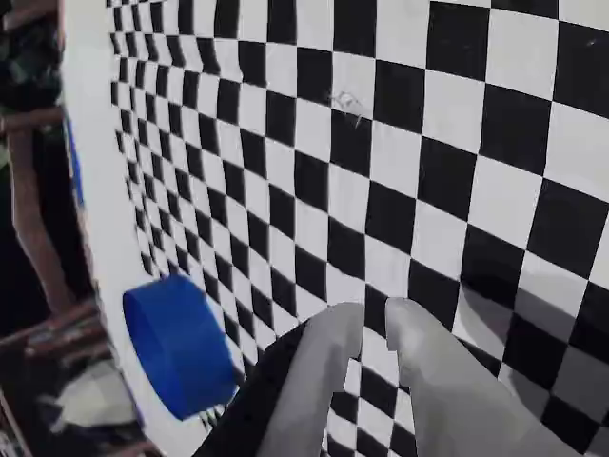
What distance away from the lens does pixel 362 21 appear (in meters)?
0.151

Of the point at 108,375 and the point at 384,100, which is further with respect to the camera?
the point at 108,375

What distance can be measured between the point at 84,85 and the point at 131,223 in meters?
0.151

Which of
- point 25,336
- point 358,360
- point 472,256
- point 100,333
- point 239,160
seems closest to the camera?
point 472,256

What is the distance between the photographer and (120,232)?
1.451 ft

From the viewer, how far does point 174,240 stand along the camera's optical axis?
1.083 feet

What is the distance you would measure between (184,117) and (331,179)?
0.395 feet

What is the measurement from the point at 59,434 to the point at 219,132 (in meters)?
1.385

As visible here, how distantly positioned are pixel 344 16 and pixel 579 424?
14.6cm

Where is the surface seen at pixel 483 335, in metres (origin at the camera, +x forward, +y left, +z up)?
(0.151, -0.043, -0.034)

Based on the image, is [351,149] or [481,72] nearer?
[481,72]

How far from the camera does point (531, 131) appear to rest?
0.120 metres

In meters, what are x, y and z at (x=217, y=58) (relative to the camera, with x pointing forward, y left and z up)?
(0.221, 0.057, 0.075)

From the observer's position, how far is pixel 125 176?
1.258 ft

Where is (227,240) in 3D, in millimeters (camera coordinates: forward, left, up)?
(265, 59, -8)

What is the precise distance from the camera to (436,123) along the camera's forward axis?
0.142 m

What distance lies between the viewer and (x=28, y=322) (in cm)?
104.5

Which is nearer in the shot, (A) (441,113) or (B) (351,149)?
(A) (441,113)

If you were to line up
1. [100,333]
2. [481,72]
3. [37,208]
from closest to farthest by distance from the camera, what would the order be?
[481,72] → [37,208] → [100,333]

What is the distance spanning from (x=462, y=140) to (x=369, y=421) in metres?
0.136

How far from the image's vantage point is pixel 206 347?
0.307 m

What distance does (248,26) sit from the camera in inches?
7.70

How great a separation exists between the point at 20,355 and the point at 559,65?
1.397 m
